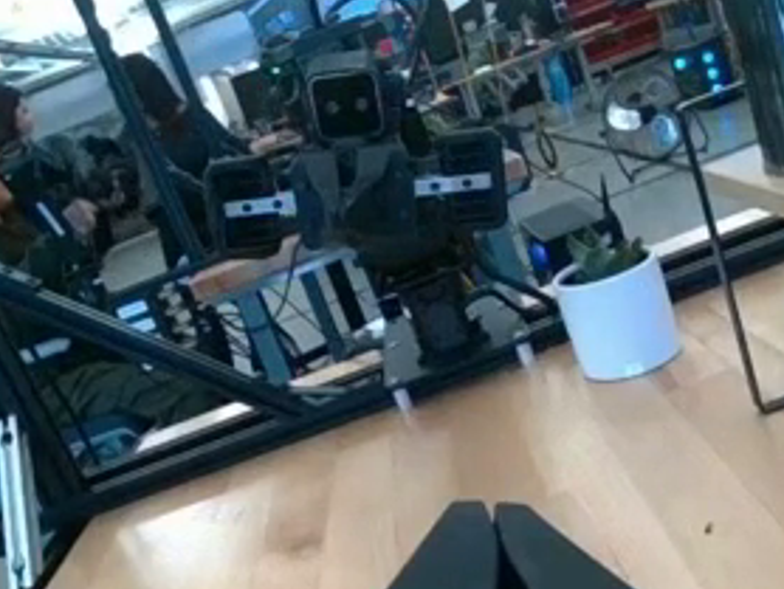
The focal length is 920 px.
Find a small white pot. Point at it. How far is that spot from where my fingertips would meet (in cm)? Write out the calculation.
Where the fingertips would meet: at (499, 544), depth ≈ 10.9 cm
Small white pot: at (619, 308), depth ≈ 62.4 cm
Ahead = object depth - fingertip depth = 62.4 - 10.9 = 51.5 cm
Right of the fingertips ≈ 13.1 cm
Down from the fingertips ≈ -7.3 cm
Total distance = √(ahead² + right² + down²) = √(51.5² + 13.1² + (-7.3)²) = 53.6 cm
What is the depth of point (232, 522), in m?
0.664
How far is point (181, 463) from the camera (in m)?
0.792
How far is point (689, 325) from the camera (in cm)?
69.0
